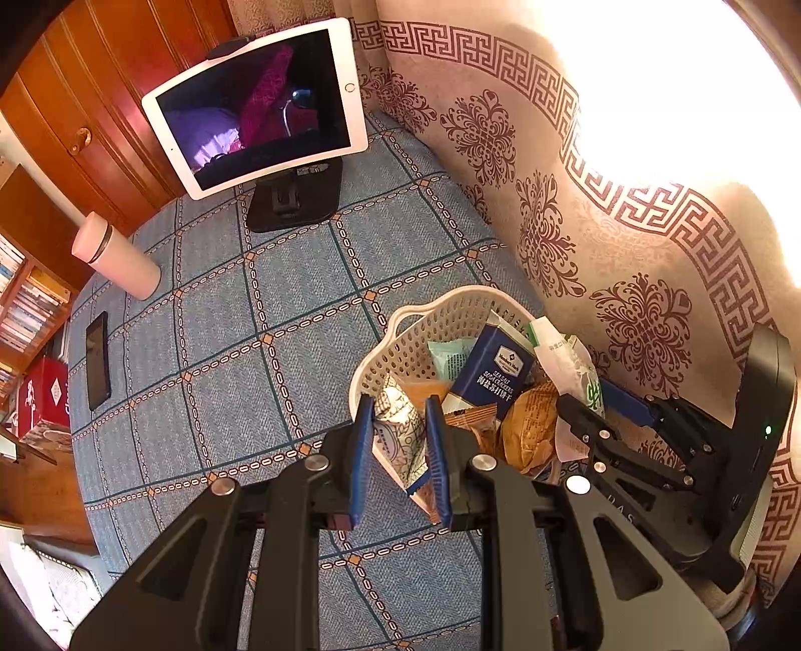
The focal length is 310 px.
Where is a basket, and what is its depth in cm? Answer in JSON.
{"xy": [460, 313], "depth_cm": 27.5}
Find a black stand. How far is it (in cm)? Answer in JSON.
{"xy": [296, 197], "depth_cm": 36.5}
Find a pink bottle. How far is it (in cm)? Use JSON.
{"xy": [137, 267], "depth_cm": 32.3}
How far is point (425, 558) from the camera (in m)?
0.238
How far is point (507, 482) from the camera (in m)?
0.070
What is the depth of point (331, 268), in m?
0.352
